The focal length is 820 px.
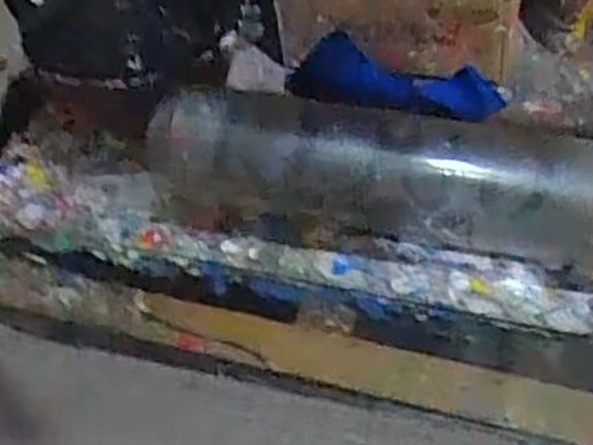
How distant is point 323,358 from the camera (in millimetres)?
535

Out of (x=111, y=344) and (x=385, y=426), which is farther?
(x=111, y=344)

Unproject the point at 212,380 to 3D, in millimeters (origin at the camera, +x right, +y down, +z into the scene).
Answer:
(-50, 95, 511)

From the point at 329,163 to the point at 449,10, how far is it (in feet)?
0.594

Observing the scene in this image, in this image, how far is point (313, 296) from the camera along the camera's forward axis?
22.38 inches

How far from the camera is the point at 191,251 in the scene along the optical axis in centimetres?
60.3

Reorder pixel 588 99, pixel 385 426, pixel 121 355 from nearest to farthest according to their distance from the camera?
pixel 385 426, pixel 121 355, pixel 588 99

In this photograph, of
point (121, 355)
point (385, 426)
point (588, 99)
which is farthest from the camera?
point (588, 99)

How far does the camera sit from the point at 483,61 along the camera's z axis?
26.55 inches

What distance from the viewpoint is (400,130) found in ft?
1.866

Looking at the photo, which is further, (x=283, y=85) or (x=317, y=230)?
(x=283, y=85)

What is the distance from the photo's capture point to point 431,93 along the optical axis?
707mm

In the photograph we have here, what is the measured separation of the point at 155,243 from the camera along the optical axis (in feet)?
2.008

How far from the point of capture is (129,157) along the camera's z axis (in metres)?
0.674

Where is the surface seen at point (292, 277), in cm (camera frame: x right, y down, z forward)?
(-0.2, 3.8, 57.9)

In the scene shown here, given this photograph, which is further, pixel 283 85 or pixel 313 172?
pixel 283 85

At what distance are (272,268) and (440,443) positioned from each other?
179mm

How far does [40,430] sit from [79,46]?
14.87 inches

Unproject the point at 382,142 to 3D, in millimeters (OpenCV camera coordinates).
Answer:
(60, -55, 562)

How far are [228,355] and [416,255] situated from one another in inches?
5.75

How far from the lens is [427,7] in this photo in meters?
0.639

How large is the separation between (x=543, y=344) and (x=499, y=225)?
0.269 ft

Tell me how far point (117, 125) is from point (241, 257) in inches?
7.83
